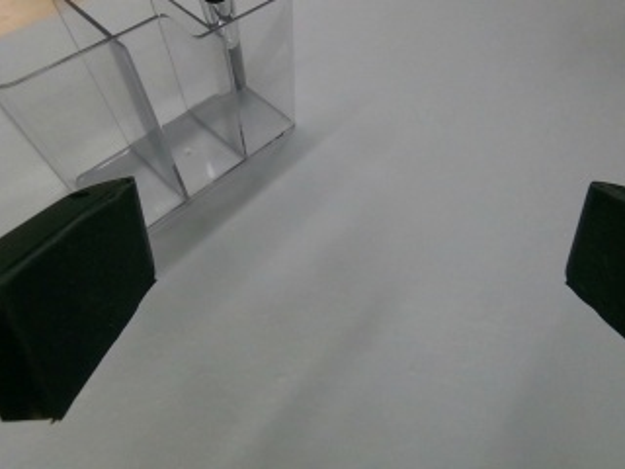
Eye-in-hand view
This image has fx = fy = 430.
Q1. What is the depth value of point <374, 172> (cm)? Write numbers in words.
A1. Twenty-five centimetres.

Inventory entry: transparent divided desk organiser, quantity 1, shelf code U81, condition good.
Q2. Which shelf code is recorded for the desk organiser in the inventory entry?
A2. U81

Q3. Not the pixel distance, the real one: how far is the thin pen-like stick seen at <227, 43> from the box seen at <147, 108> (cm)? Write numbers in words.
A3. Four centimetres.

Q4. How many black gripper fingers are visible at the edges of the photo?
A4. Two fingers

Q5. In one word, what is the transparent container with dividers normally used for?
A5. Storage

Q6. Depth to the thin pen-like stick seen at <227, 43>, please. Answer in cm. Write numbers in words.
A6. Eighteen centimetres.

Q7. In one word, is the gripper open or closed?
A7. Open

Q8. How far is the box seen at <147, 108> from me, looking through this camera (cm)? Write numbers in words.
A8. Seventeen centimetres.

